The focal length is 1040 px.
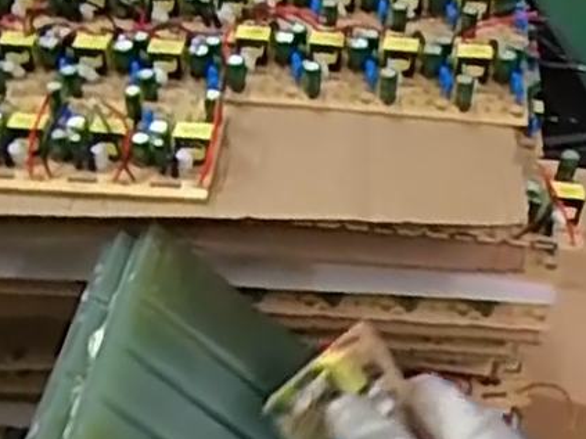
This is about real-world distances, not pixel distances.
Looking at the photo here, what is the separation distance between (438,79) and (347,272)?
0.347ft

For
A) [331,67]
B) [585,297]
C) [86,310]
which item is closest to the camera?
[86,310]

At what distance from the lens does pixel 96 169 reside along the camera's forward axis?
17.25 inches

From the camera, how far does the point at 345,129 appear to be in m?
0.464

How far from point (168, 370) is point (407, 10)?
0.225 m

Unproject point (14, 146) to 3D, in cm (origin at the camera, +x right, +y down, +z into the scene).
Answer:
(-11.6, -3.1, 44.2)

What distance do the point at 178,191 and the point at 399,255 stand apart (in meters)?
0.096

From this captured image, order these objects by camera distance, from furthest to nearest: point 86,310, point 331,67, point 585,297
point 585,297, point 331,67, point 86,310

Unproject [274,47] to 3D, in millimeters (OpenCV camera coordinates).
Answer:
(-8, -81, 491)

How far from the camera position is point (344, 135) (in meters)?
0.462

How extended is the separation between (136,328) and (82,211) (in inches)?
2.41

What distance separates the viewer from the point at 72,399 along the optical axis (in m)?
0.375

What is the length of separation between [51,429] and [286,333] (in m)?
0.130

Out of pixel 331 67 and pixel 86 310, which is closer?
pixel 86 310

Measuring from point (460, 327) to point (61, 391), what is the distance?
18.3 cm

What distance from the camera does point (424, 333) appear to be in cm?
47.3

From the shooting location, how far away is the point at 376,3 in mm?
529

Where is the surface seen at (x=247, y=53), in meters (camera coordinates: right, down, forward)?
(-0.021, -0.078, 0.490)

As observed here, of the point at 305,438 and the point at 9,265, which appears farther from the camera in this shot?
the point at 9,265

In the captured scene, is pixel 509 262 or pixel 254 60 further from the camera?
pixel 254 60

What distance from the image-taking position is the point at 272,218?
0.422 meters

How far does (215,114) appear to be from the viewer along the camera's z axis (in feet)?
1.484

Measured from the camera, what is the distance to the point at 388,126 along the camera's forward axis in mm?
468
